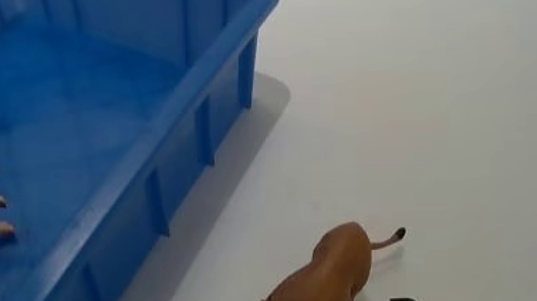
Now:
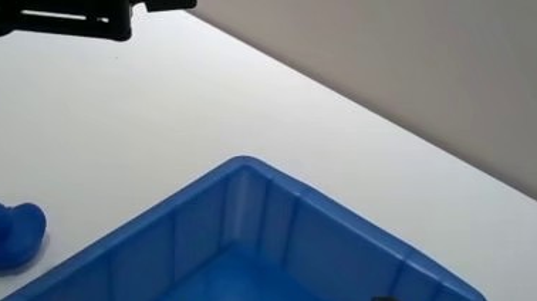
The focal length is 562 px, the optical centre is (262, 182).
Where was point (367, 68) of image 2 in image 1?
out of view
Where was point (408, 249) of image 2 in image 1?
out of view
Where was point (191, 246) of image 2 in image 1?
out of view
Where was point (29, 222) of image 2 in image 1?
out of view
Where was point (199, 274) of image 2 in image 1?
out of view
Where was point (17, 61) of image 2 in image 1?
out of view
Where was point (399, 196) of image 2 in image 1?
out of view
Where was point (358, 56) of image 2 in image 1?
out of view
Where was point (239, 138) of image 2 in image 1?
out of view
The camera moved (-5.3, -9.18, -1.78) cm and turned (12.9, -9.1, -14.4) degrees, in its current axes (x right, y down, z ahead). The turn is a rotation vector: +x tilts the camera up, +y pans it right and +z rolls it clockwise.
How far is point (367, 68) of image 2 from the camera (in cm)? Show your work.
Same point in image 1: out of view, so can't triangulate
Depth ≈ 57.4 cm
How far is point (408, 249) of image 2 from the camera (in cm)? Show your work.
Same point in image 1: out of view, so can't triangulate
Depth ≈ 32.2 cm
